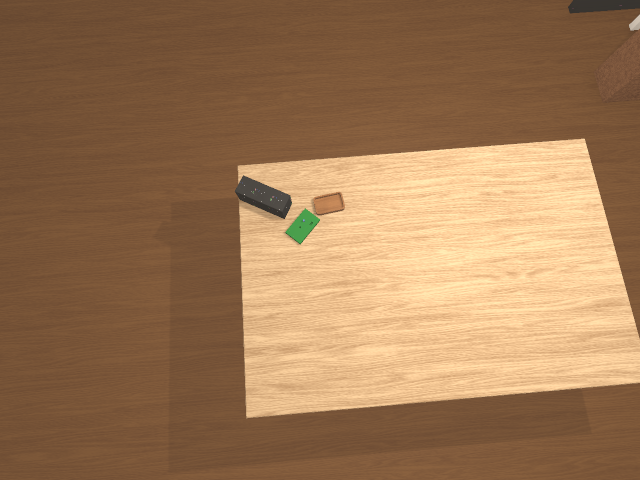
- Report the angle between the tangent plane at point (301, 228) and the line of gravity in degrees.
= 90
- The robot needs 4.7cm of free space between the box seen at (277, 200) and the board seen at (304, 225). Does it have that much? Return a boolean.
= false
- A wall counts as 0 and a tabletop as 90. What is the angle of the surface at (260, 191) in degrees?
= 90
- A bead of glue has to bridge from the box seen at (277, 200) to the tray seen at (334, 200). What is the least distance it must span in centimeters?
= 6.0
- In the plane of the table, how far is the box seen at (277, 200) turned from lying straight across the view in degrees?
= 24
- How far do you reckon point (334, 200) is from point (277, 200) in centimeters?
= 16.9
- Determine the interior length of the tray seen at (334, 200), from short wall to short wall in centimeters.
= 7.5
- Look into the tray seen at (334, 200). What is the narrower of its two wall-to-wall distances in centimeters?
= 4.4
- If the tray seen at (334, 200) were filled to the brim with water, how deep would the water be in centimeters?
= 1.0
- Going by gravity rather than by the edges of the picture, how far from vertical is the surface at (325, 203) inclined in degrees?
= 88
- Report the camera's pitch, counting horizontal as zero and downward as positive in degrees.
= 77
